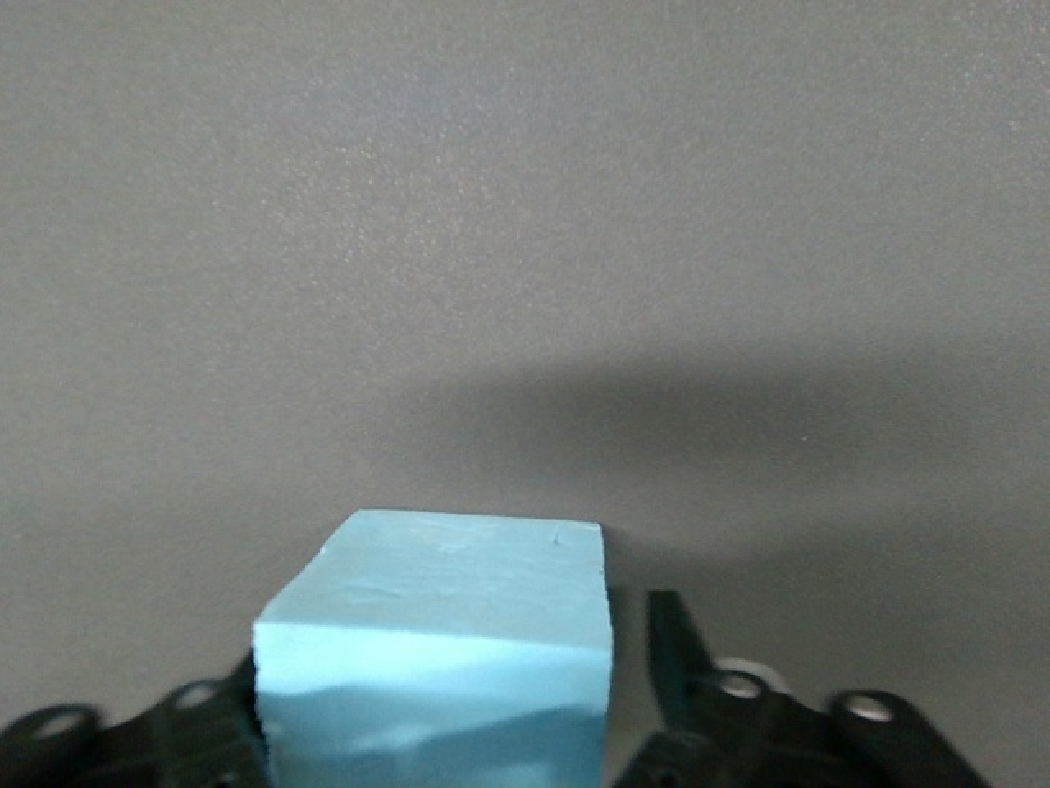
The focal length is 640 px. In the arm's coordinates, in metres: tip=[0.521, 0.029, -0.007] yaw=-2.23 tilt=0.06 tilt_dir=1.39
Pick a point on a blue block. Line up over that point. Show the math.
Blue block: pixel (435, 659)
Where the gripper would land: (490, 641)
Offset right in the picture ≈ -0.001 m
Offset up in the picture ≈ 0.028 m (as if seen from straight overhead; perspective puts the point's pixel below the landing spot)
Picture right, in the arm's axes = (cos(yaw), sin(yaw)) = (cos(-2.23), sin(-2.23)) = (-0.612, -0.790)
Picture up, in the arm's axes = (-sin(yaw), cos(yaw)) = (0.790, -0.612)
Move = offset right × picture right + offset up × picture up = -0.001 × (-0.612, -0.790) + 0.028 × (0.790, -0.612) = (0.023, -0.016) m
New position = tip + move = (0.521, 0.029) + (0.023, -0.016) = (0.544, 0.013) m
Length of the move = √(0.023² + (-0.016)²) = 0.028 m
Lined up to begin with (within 0.02 m)? 0.028 ≥ 0.02, so no
